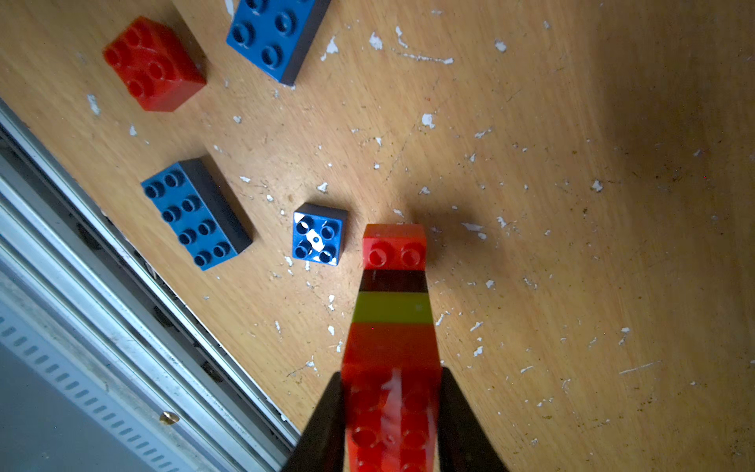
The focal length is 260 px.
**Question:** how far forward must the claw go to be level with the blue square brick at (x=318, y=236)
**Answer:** ~8.8 cm

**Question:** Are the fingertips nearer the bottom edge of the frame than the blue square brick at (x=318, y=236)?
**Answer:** Yes

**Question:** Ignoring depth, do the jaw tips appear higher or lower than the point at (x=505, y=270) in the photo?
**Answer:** Lower

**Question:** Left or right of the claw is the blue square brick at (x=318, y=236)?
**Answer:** Left

